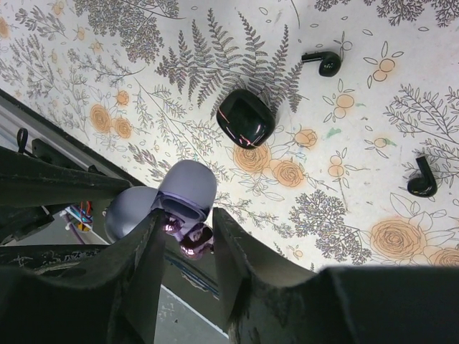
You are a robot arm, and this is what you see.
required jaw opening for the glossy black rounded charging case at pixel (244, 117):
5.1 centimeters
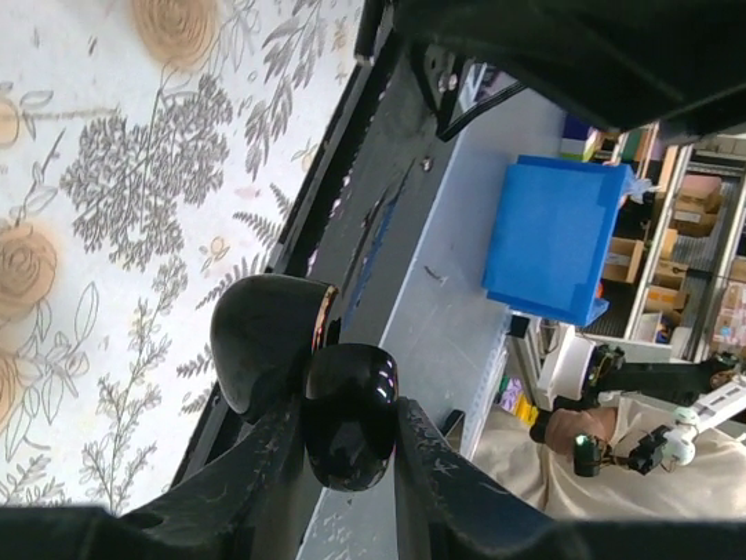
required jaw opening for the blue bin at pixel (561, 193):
11.1 centimeters
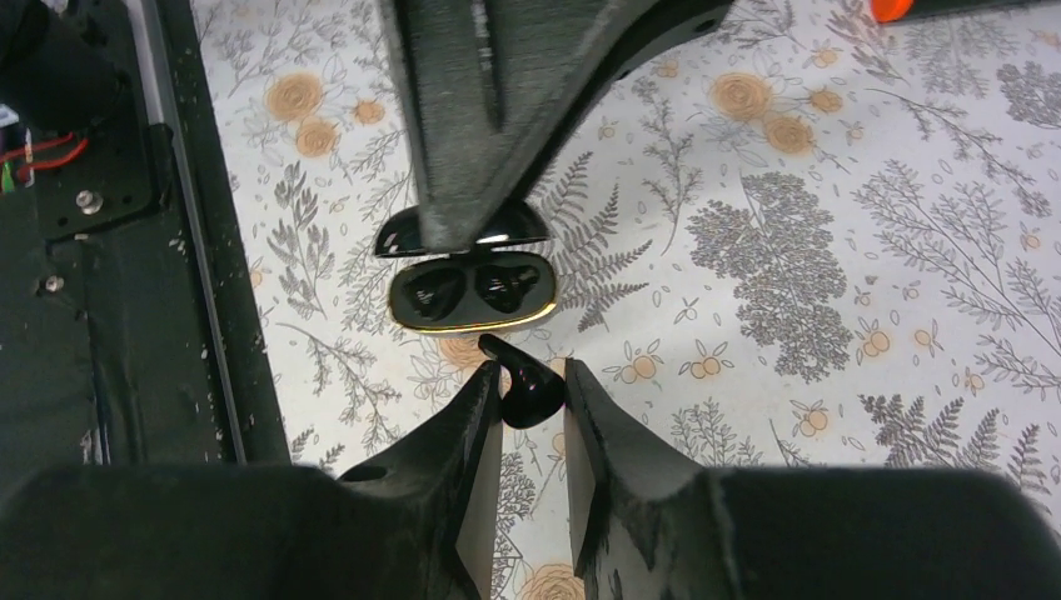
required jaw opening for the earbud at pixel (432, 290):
1.8 centimeters
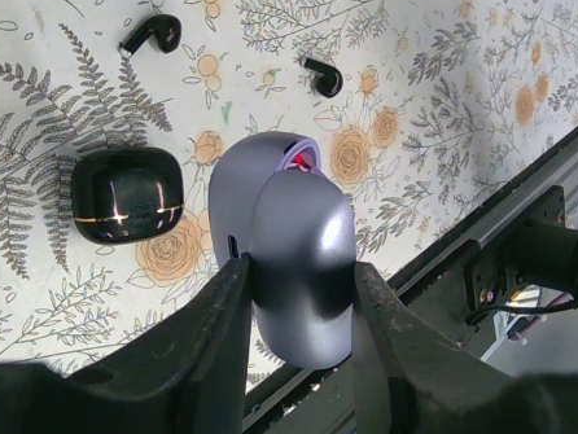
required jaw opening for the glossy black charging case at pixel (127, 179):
5.1 centimeters
